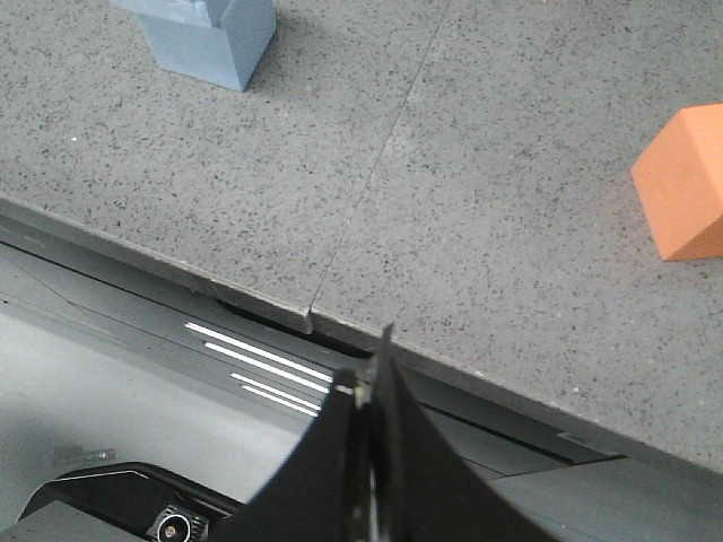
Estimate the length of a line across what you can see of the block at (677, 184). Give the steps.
True size ≈ 7.8 cm
Endpoints: (677, 114), (677, 259)
Apparent size = 259 - 114 = 145 px
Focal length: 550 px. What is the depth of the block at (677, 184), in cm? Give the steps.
Depth = focal length · true size / apparent size = 550 · 7.8 / 145 = 29.6 cm
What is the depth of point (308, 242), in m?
0.319
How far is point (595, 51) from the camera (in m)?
0.383
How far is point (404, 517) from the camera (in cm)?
6.5
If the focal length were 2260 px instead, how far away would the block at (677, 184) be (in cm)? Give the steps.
Depth = focal length · true size / apparent size = 2260 · 7.8 / 145 = 121.6 cm
